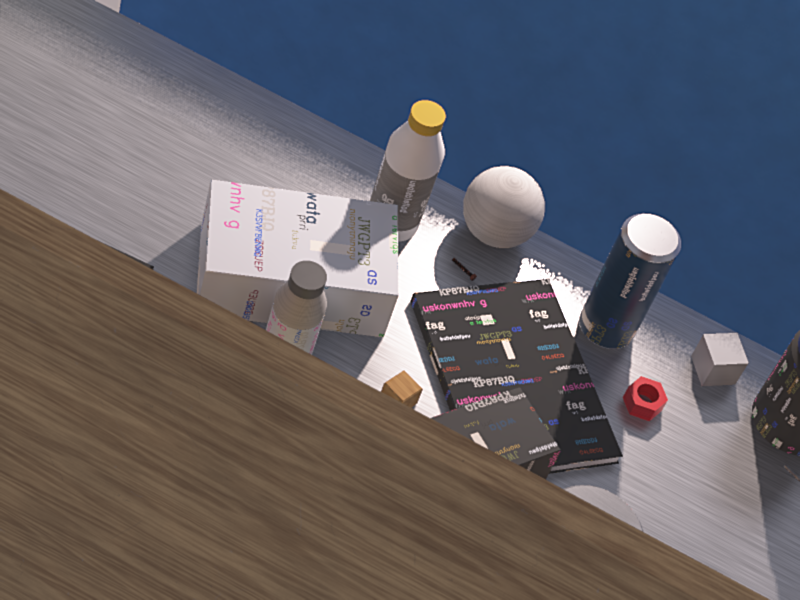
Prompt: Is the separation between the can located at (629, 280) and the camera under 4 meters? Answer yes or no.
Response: Yes.

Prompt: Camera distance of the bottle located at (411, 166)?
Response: ~1.67 meters.

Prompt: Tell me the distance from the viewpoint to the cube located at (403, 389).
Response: ~1.62 meters.

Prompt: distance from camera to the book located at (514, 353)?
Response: ~1.68 meters.

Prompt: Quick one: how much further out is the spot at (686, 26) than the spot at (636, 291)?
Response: ~0.36 meters.

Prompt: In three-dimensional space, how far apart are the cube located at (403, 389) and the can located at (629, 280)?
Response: ~0.22 meters.

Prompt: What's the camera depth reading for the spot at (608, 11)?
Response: ~2.05 meters.

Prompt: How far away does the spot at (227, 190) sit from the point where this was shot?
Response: ~1.66 meters.

